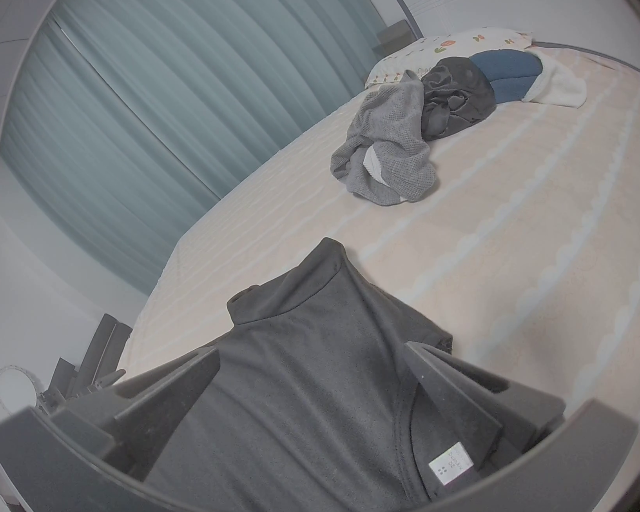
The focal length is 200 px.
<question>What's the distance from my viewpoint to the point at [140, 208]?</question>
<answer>The point at [140, 208] sits about 132.7 cm away.</answer>
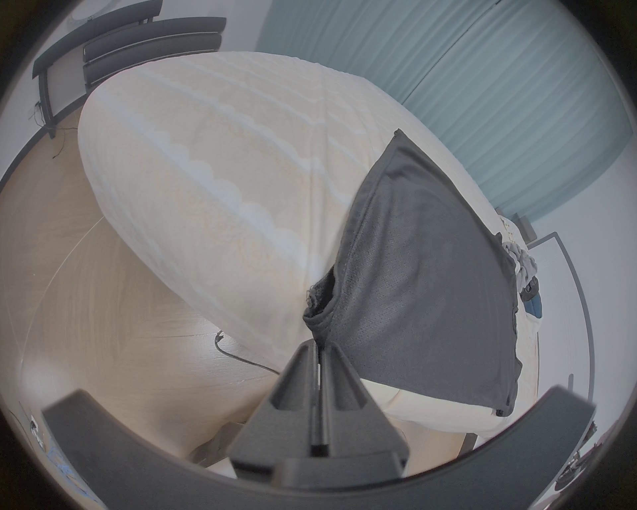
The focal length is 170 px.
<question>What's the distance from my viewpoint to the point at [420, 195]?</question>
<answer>The point at [420, 195] sits about 22.3 cm away.</answer>
